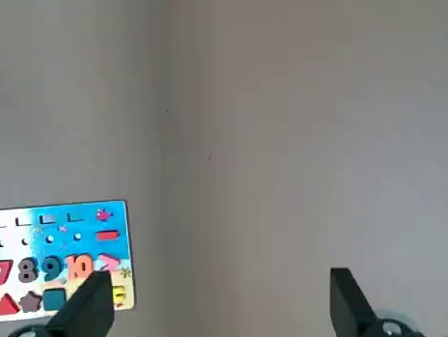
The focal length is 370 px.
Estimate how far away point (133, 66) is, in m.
0.598
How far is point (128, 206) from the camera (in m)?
0.605
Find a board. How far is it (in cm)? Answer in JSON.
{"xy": [11, 265], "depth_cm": 59.8}
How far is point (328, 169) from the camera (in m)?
0.617
